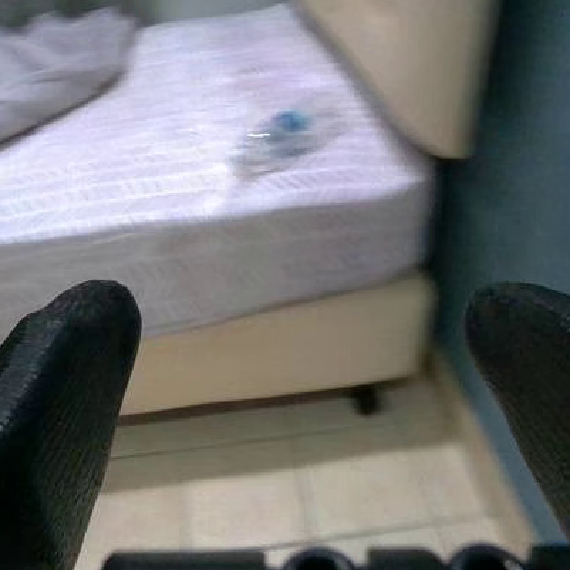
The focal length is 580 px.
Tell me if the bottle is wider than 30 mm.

yes

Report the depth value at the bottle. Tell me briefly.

The range from the camera to the bottle is 803 mm.

